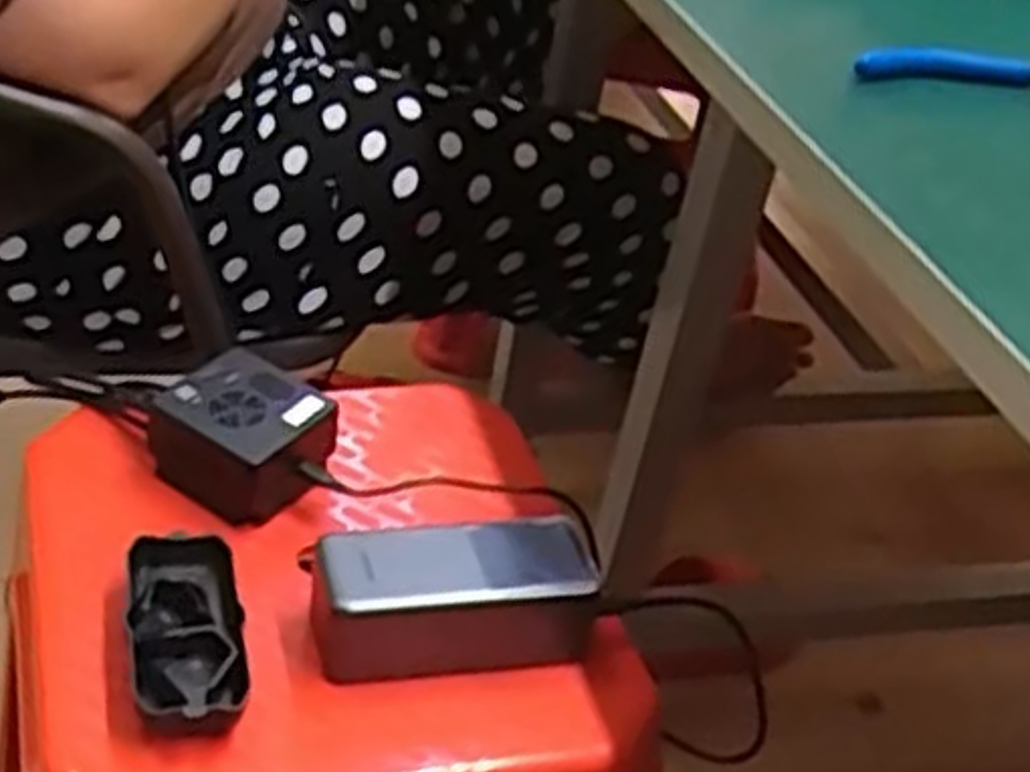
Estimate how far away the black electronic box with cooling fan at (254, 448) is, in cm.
73.0
